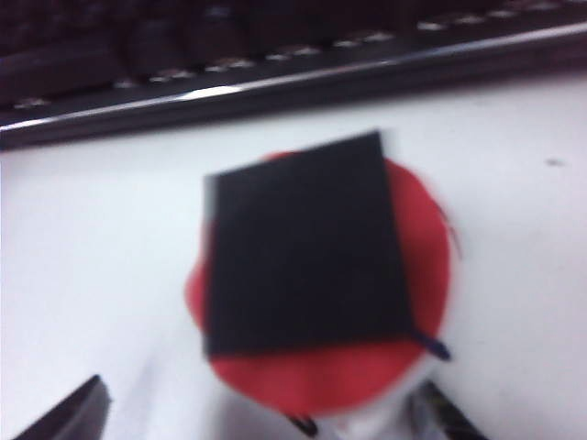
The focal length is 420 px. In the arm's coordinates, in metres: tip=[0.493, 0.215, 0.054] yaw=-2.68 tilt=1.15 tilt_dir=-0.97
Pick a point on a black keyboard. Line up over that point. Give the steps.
Black keyboard: at (90, 66)
Spot straight below the gripper: (259, 380)
Error right in the image ~ -0.071 m
Error up in the image ~ 0.113 m
Image right, in the arm's axes = (cos(yaw), sin(yaw)) = (cos(-2.68), sin(-2.68)) = (-0.895, -0.445)
Image up, in the arm's axes = (-sin(yaw), cos(yaw)) = (0.445, -0.895)
Move = error right * image right + error up * image up = -0.071 * (-0.895, -0.445) + 0.113 * (0.445, -0.895) = (0.114, -0.070) m
New position = tip + move = (0.493, 0.215) + (0.114, -0.070) = (0.607, 0.145) m
Length of the move = sqrt(0.114**2 + (-0.070)**2) = 0.134 m
Lined up before the move (within 0.02 m)? 0.134 >= 0.02, so no
